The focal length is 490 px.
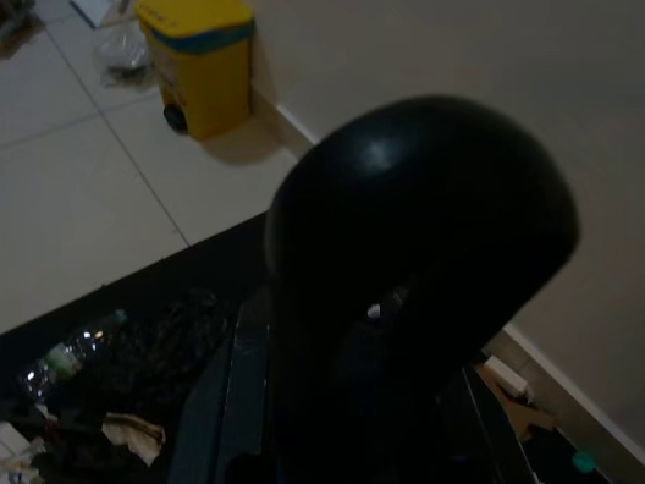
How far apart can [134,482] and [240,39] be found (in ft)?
2.96

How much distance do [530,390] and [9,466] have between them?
82.8cm

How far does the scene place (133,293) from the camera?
2.969ft

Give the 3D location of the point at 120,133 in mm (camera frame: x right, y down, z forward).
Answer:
(-516, -276, 1218)

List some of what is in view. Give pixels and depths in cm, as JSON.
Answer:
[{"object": "yellow bin", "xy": [194, 58], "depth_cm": 103.8}]

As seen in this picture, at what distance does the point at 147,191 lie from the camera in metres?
1.09

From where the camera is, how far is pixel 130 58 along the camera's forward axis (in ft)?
4.26

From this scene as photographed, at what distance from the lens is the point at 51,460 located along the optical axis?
26.16 inches

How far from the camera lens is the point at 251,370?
72mm

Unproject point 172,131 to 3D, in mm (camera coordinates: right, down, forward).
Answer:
(-386, -285, 1238)

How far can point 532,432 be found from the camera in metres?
0.81

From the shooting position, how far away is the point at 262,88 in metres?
1.19

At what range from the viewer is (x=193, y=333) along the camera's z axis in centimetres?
74.6

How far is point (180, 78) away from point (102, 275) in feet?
1.53

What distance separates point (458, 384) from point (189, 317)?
72.6 centimetres

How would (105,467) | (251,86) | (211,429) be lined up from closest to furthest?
(211,429), (105,467), (251,86)

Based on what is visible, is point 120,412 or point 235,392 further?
point 120,412

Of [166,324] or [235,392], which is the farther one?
[166,324]
